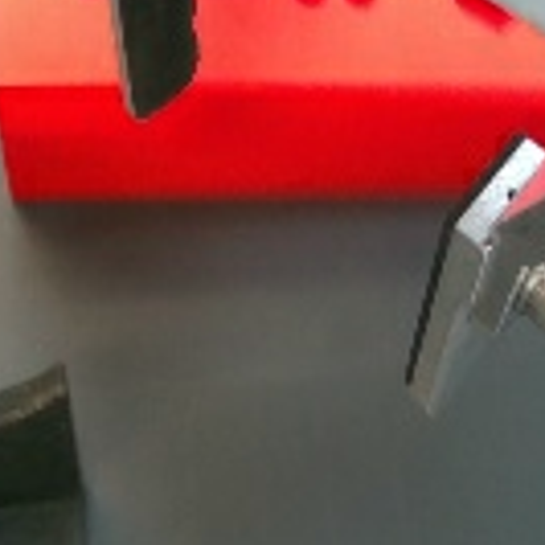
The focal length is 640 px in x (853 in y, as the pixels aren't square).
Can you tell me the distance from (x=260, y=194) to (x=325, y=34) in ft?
0.182

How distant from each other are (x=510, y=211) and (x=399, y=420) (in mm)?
150

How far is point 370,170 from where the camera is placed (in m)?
0.268

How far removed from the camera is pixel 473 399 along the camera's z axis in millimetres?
252

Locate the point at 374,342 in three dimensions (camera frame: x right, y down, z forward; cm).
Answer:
(4.0, 2.1, 25.2)

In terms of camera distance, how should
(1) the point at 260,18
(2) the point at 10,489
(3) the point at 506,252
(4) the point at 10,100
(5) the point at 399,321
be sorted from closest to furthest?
1. (3) the point at 506,252
2. (2) the point at 10,489
3. (4) the point at 10,100
4. (1) the point at 260,18
5. (5) the point at 399,321

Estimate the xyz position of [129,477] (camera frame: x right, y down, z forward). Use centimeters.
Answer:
(-4.9, 5.2, 21.3)

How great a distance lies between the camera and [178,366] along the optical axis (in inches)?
9.11

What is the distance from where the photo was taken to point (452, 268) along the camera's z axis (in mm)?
106

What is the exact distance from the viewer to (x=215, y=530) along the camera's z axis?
0.212 metres

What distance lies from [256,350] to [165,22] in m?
0.120

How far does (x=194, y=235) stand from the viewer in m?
0.253

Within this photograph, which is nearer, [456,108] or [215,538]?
[215,538]

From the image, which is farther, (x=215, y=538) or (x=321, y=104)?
(x=321, y=104)

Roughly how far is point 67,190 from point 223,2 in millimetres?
78

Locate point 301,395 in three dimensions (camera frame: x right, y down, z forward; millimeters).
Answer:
(11, 35, 237)

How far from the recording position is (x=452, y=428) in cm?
24.6

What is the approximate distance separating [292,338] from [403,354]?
1.76 inches

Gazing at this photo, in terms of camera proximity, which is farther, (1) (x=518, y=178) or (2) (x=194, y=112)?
(2) (x=194, y=112)

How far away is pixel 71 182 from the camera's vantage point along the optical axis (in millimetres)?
240

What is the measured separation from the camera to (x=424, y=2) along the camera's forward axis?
0.255m

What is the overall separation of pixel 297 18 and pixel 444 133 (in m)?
0.069

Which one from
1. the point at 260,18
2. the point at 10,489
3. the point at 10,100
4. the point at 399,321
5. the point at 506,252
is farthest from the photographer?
the point at 399,321
